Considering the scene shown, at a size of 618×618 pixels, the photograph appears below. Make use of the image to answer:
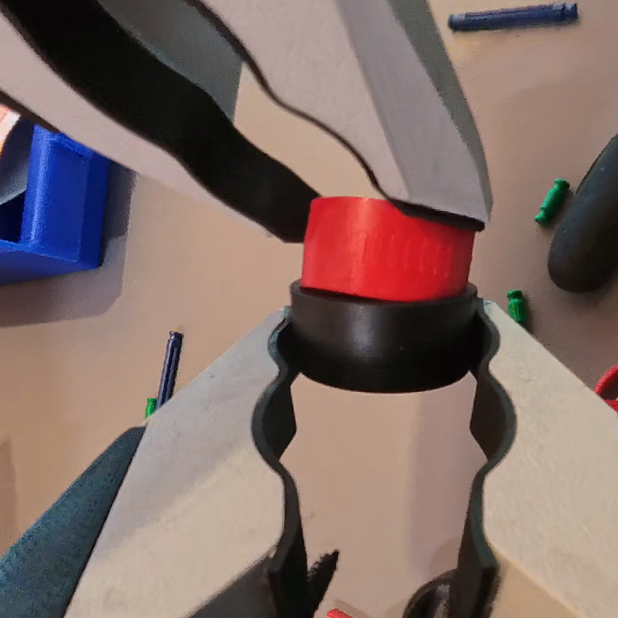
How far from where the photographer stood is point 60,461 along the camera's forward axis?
13.50 inches

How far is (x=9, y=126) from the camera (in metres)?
0.326

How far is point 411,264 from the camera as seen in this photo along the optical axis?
0.108 meters

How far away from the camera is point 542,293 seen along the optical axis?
19.9 centimetres

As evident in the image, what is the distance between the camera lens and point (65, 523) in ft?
0.255

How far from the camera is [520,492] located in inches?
2.87

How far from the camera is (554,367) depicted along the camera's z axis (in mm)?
99

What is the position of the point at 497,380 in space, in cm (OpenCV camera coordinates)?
(3.6, 1.4, 9.7)

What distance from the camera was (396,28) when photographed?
7.5cm

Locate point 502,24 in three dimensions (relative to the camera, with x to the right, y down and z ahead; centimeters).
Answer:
(8.4, -11.8, 23.3)
